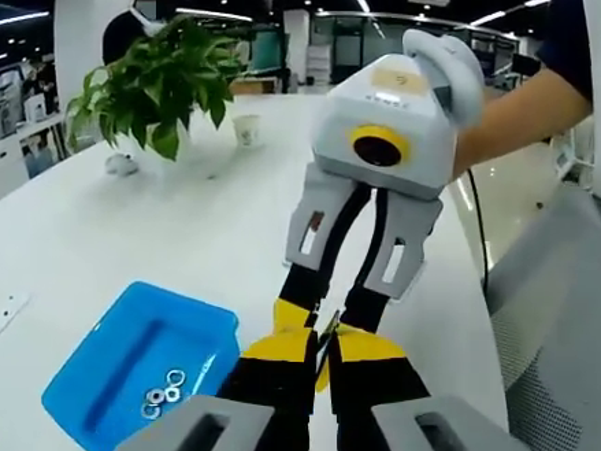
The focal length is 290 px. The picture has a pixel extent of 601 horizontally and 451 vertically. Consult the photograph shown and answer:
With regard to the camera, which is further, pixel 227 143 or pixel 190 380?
pixel 227 143

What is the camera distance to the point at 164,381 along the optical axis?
0.21m

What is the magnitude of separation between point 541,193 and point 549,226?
285.9 centimetres

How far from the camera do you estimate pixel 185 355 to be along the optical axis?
0.24 m

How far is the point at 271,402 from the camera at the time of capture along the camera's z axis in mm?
65

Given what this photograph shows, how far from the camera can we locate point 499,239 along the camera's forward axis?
1638 mm

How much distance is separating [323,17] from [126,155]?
6.12 m

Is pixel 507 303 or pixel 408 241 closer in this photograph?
pixel 408 241

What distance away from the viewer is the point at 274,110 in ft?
3.84

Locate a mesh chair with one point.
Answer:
(589,362)

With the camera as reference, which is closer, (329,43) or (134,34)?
(134,34)

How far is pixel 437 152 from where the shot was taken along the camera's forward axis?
4.54 inches

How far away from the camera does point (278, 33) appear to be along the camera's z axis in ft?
4.78

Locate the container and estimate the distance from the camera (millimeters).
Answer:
(110, 379), 199 millimeters

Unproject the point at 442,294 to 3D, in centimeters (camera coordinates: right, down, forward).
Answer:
(16.2, 8.2, 29.8)

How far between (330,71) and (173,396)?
20.888 ft

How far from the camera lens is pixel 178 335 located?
10.24 inches

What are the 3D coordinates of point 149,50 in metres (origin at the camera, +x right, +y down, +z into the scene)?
(-0.317, -0.345, 0.451)

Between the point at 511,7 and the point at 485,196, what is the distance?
436.4cm
